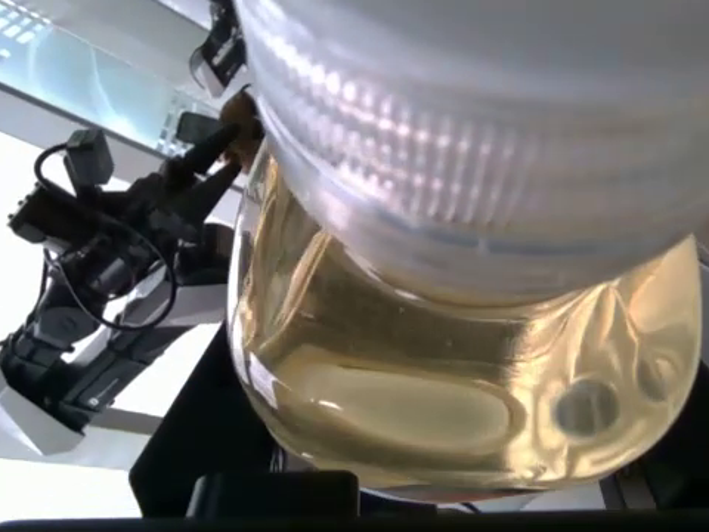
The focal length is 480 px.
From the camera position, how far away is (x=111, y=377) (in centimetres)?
50.7

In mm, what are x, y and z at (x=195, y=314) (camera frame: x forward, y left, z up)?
(478, 155, -47)

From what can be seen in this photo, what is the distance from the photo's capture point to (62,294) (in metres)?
0.461

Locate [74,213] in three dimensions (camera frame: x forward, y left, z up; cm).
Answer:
(44.1, 25.0, 4.7)

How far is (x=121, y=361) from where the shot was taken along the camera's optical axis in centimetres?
50.0

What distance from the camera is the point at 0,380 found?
0.489 m

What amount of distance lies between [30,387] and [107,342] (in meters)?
0.091

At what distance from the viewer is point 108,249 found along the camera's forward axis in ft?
1.483

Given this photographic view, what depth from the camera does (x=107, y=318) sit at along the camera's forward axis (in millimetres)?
471

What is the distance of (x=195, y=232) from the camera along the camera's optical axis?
46.3cm

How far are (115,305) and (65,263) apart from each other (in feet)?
0.188

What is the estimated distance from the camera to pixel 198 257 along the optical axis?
479 millimetres

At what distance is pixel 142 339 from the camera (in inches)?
19.43

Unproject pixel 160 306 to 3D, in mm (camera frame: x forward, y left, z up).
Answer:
(469, 185, -39)
